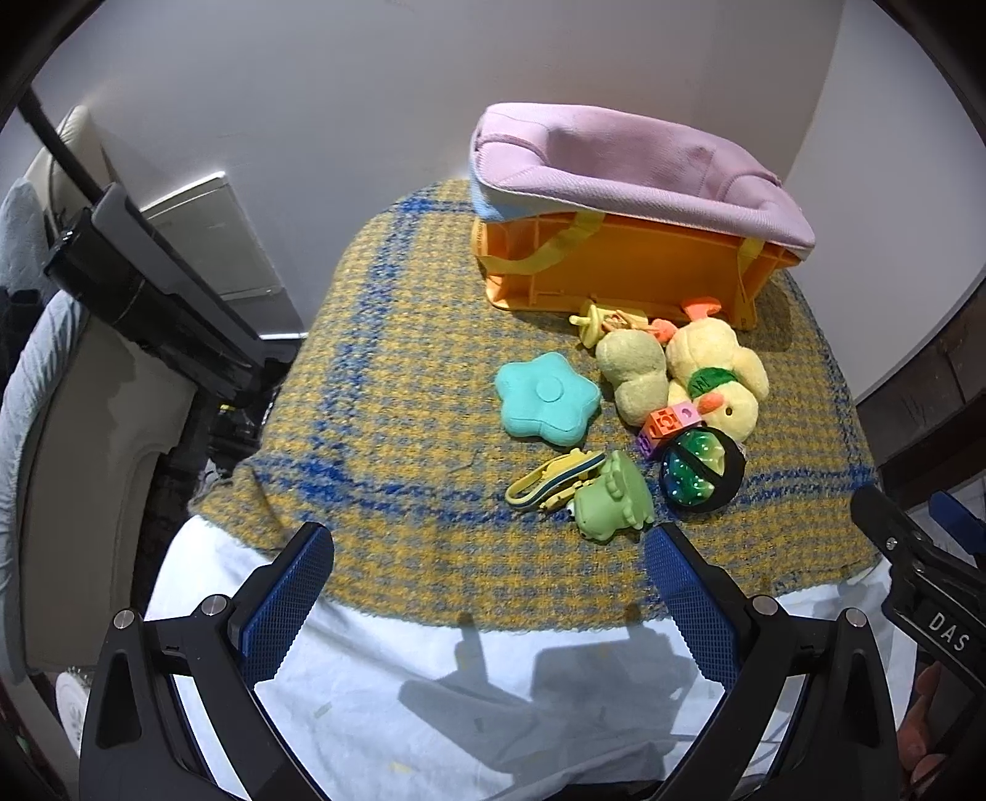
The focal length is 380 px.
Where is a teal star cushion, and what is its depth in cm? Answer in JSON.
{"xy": [549, 402], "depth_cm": 28.7}
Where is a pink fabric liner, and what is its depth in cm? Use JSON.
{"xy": [583, 157], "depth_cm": 32.4}
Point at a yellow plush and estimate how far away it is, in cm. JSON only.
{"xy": [631, 357], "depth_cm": 27.9}
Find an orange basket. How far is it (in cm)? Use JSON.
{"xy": [645, 265], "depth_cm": 28.6}
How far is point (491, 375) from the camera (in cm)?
32.3
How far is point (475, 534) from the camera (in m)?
0.270
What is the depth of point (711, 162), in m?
0.281
